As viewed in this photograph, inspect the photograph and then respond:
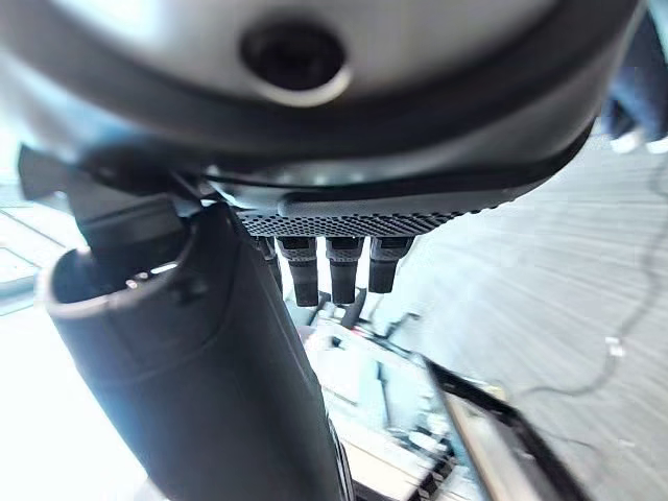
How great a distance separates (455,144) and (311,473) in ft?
0.24

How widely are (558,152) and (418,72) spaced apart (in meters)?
0.03

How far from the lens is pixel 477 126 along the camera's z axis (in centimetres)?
5.3

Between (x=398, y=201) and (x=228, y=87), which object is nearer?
(x=228, y=87)

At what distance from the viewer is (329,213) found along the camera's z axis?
0.08 m

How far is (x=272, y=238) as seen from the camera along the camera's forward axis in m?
0.14

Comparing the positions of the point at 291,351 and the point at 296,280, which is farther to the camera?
the point at 296,280

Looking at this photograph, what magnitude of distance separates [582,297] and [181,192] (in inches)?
35.17

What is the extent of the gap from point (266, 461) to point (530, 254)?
1.00m

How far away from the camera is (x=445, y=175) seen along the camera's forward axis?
6.4cm

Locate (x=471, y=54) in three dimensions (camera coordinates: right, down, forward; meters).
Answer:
(0.019, -0.029, 0.044)

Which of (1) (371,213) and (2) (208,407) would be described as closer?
(2) (208,407)

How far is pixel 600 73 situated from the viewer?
0.05 meters

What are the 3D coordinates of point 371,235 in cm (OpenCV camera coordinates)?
(1.3, -0.9, 10.8)

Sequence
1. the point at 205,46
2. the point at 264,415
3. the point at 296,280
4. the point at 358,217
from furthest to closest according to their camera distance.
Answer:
the point at 296,280, the point at 358,217, the point at 264,415, the point at 205,46

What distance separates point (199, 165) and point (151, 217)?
0.01m

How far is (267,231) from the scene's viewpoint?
0.345 ft

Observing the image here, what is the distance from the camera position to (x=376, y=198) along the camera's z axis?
69 mm

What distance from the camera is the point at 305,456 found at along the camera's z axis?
0.07 m

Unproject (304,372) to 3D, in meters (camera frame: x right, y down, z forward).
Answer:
(-0.007, 0.025, 0.073)

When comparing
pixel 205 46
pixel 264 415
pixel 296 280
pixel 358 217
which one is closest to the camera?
pixel 205 46

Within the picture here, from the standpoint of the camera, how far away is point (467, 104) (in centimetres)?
5.0

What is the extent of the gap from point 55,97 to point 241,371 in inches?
1.98
